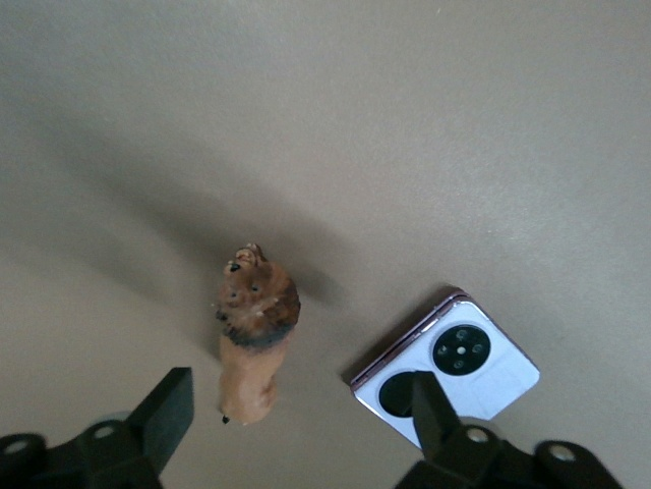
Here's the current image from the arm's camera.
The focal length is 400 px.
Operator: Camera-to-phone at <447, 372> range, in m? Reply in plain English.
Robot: Approximately 0.212 meters.
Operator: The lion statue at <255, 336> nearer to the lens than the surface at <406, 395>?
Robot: yes
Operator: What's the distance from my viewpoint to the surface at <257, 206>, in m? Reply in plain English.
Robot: Its depth is about 0.199 meters.
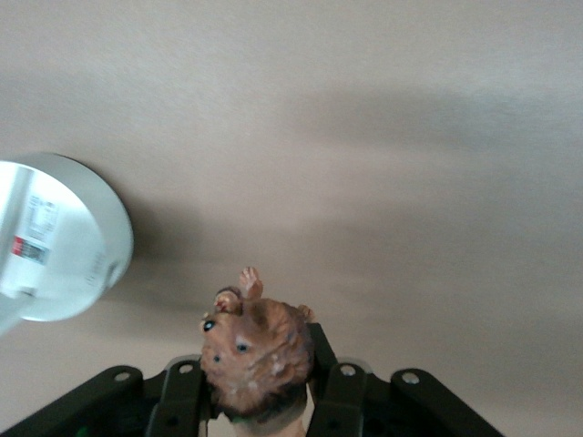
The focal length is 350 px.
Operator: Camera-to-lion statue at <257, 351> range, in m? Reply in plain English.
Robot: Approximately 0.100 meters.
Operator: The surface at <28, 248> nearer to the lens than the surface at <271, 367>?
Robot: no
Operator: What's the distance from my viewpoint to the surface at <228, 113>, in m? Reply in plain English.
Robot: Its depth is about 0.237 meters.
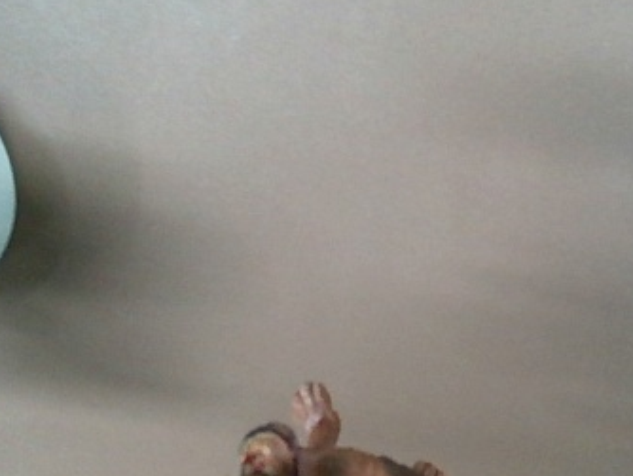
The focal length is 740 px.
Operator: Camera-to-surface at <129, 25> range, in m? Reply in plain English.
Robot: Approximately 0.307 meters.
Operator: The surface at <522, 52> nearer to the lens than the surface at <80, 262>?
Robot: yes
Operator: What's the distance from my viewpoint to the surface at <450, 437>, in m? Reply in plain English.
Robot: Its depth is about 0.336 meters.
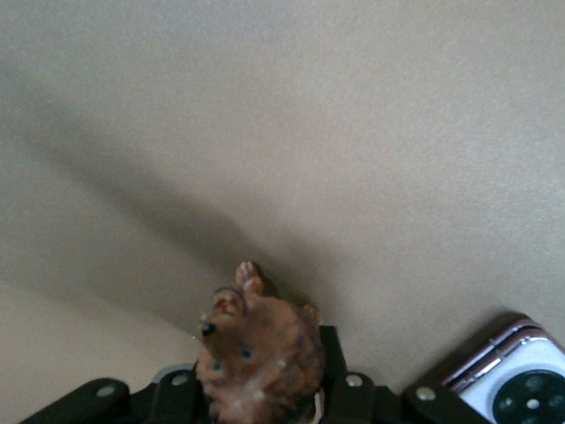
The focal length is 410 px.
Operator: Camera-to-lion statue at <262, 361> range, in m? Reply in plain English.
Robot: Approximately 0.100 meters.
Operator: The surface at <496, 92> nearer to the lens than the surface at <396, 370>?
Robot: yes
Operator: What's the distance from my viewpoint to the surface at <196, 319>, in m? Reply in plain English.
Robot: Its depth is about 0.168 meters.
